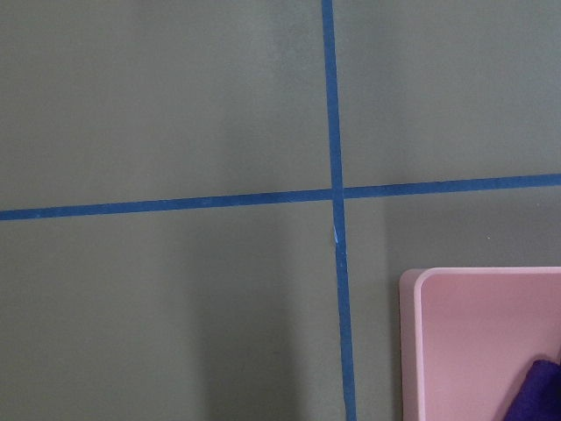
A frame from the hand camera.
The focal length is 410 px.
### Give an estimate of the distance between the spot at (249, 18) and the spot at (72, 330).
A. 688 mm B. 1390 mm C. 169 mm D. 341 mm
D. 341 mm

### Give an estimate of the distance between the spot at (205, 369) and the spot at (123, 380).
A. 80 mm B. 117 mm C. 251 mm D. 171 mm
A. 80 mm

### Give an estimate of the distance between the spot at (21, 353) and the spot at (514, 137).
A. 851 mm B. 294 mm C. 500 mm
C. 500 mm

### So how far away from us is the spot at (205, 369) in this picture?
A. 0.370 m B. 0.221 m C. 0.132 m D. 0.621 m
A. 0.370 m

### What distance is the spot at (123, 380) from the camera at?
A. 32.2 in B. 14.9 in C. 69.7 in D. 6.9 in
B. 14.9 in

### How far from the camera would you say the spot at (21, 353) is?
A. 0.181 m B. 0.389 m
B. 0.389 m

